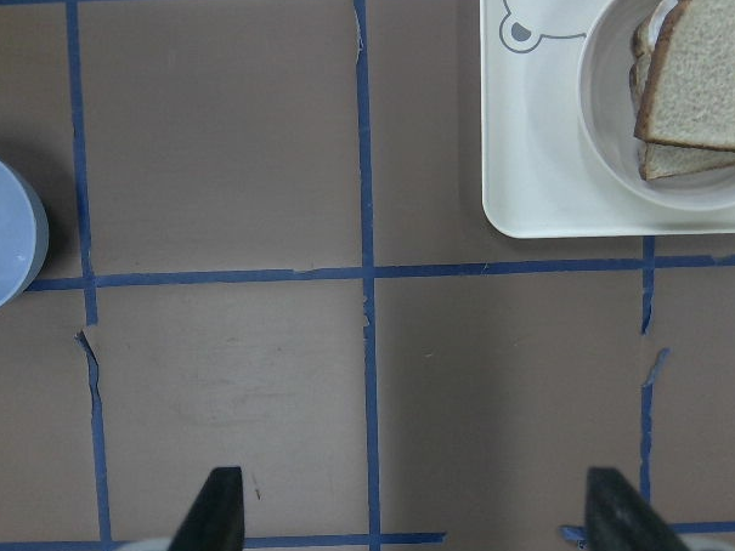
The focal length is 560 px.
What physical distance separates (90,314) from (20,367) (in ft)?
0.26

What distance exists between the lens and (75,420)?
492mm

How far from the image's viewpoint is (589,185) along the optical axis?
478 millimetres

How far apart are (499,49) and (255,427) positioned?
384 millimetres

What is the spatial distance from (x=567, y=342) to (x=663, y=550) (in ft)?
1.28

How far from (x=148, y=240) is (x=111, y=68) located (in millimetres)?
147

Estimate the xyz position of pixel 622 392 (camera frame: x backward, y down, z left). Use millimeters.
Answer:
(-484, 101, -219)

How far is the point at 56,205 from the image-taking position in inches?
18.89

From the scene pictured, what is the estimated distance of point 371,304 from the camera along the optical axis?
0.48 metres

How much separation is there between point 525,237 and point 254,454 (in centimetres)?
29.9

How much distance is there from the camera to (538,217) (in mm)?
478

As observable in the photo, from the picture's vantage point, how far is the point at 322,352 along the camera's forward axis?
48.8 centimetres

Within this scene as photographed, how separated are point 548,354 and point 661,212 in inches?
6.05

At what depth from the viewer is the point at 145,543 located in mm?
499

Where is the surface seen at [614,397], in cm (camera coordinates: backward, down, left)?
(-48.4, 10.5, -21.2)

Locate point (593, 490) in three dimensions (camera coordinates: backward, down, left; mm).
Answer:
(-141, 54, -57)

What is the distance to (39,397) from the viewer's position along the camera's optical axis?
49.0cm

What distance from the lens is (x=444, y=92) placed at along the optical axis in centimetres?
47.4
